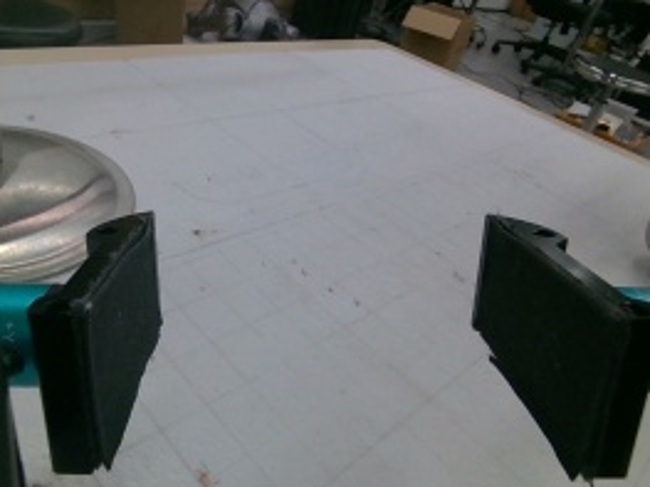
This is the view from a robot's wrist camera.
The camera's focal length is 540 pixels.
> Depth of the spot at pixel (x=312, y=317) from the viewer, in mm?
250
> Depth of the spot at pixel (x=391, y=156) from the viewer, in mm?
429
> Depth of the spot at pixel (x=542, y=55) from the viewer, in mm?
4009
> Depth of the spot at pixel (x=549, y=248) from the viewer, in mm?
92
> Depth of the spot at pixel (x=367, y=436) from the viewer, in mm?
206
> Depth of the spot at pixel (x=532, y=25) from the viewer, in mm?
4185
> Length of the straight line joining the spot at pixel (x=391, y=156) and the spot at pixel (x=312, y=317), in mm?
213
